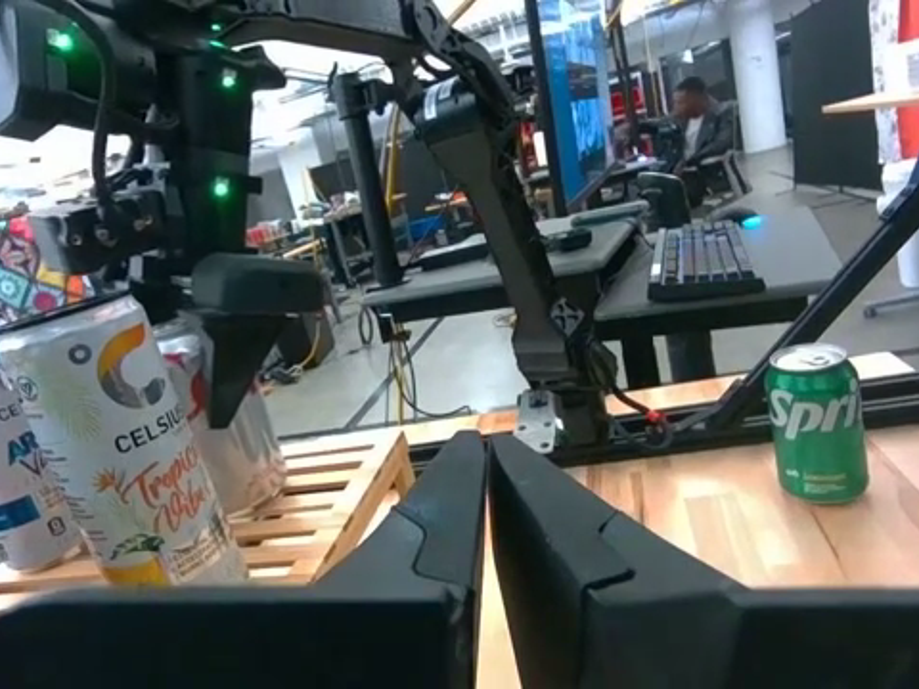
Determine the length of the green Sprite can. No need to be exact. 0.13 metres, roughly.
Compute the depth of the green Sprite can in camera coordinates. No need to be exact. The depth is 0.48 metres.
